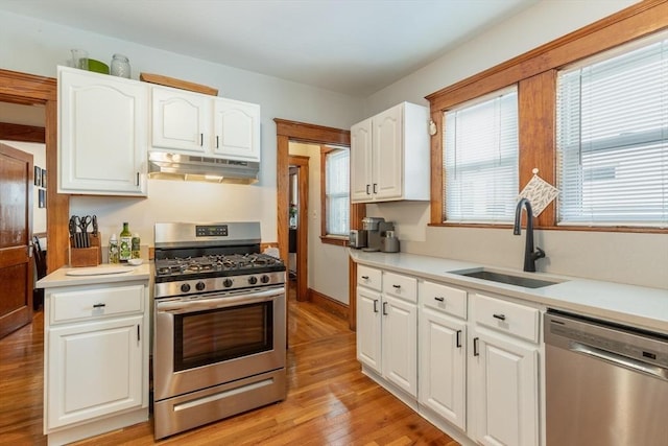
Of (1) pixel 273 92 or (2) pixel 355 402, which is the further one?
(1) pixel 273 92

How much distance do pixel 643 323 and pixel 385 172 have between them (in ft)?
6.58

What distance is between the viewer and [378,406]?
2.19 metres

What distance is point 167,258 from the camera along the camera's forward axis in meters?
2.50

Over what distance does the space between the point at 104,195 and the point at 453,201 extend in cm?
264

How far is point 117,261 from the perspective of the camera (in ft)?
7.57

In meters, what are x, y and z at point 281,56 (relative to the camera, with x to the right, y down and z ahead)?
(-0.44, -1.39, 2.75)

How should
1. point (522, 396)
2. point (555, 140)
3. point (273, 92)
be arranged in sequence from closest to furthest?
point (522, 396) < point (555, 140) < point (273, 92)

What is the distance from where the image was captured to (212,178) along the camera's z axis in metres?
2.63

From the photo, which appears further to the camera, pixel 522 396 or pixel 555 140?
pixel 555 140

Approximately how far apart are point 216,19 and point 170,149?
943mm

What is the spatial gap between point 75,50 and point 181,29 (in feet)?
2.25

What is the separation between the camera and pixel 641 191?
5.54 ft

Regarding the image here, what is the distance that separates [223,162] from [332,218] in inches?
92.1

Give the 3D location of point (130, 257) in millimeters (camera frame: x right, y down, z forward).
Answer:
(-1457, 247, 2346)

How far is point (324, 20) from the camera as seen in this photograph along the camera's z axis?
2238mm

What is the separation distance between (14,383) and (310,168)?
3.83 meters

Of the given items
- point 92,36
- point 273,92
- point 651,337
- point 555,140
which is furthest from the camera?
point 273,92

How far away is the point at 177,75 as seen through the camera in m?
2.71

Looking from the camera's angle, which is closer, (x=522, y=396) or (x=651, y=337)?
(x=651, y=337)

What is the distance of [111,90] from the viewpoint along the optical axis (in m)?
2.15

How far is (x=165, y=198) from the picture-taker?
8.62ft

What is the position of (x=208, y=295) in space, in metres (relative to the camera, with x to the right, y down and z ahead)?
(-0.77, 0.44, 2.00)
